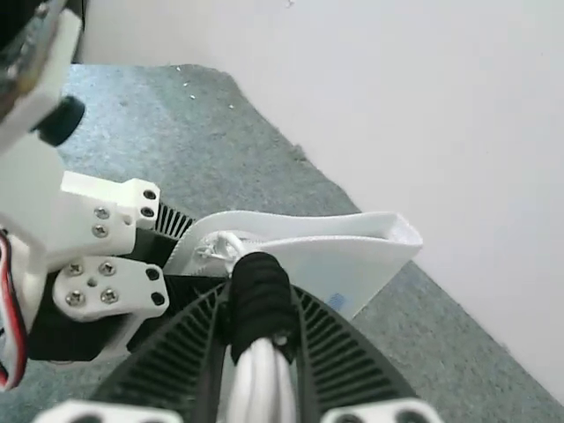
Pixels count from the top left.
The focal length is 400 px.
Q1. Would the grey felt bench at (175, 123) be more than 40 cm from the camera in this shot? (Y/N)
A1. Y

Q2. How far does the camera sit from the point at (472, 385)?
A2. 42.8 cm

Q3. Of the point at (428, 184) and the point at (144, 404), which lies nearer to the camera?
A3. the point at (144, 404)

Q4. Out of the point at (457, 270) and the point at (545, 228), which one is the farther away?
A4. the point at (457, 270)

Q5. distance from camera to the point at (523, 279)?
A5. 46.7 cm

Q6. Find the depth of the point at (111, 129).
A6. 53.1 cm

